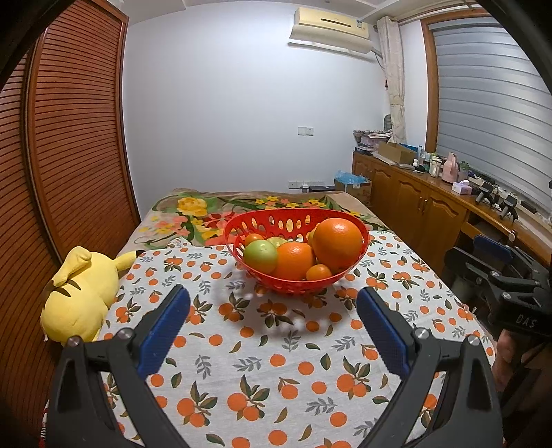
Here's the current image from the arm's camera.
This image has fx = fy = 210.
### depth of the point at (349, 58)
I'd say 1.68 m.

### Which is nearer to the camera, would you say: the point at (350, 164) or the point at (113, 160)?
That would be the point at (113, 160).

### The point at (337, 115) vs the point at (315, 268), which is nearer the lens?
The point at (315, 268), I think.

